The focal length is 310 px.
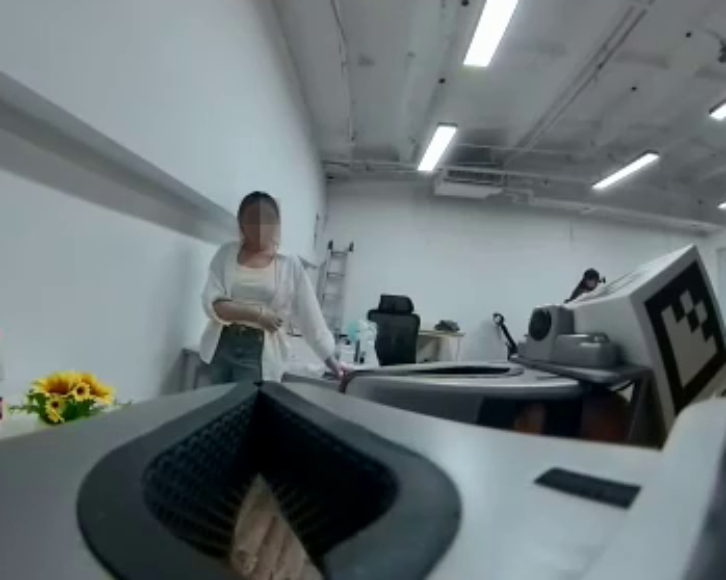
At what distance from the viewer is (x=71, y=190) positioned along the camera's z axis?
574mm

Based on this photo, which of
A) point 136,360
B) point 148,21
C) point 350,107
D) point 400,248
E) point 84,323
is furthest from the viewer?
point 400,248

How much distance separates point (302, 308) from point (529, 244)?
4.369 metres

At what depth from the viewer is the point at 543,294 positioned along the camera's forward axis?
15.327ft

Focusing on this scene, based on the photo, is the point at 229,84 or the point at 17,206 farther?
the point at 229,84

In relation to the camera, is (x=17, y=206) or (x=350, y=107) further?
(x=350, y=107)

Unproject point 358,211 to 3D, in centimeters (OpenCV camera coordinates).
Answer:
(-3.1, -115.3, 460.3)

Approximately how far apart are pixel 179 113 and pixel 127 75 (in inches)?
10.75

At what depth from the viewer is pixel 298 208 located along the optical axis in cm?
283.6

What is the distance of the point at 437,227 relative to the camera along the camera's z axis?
464.0 centimetres

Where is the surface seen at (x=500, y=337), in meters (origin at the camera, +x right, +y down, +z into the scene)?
(1.948, 0.695, 4.628)

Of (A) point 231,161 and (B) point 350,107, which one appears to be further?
(B) point 350,107

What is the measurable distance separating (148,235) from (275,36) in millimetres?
1645

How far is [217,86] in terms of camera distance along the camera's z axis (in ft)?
3.300

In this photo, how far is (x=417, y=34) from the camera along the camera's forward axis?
2.035 meters

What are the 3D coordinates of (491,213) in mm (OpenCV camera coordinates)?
(1945, -1072, 4691)

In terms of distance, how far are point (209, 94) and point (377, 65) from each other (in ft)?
6.691

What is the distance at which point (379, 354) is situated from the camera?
2651mm

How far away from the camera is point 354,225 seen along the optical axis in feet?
15.057

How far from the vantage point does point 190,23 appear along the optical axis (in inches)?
28.62

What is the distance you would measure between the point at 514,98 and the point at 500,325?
2.902 meters

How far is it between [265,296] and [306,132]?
2228 millimetres

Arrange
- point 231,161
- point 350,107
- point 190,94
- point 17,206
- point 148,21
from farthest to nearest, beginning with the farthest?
point 350,107 > point 231,161 > point 190,94 > point 148,21 > point 17,206
